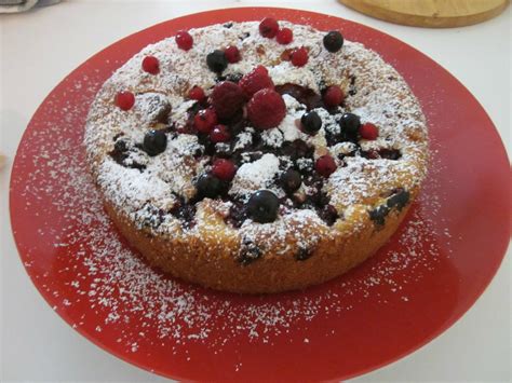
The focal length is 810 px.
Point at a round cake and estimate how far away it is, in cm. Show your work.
Position in the image: (256, 153)
Edges: (88, 153), (425, 156)
Span in pixels = √((425 - 88)² + (156 - 153)²) = 337 px
Real span ≈ 19.0 cm
Distance = focal length · real span / span in pixels = 810 · 19.0 / 337 = 45.7 cm
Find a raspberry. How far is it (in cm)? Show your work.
Position in the image: (266, 109)
Edges: (257, 127), (274, 91)
Span in pixels = √((274 - 257)² + (127 - 91)²) = 40 px
Real span ≈ 2.3 cm
Distance = focal length · real span / span in pixels = 810 · 2.3 / 40 = 46.6 cm
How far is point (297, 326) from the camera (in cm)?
41.3
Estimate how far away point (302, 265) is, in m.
0.416
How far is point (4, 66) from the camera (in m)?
0.596
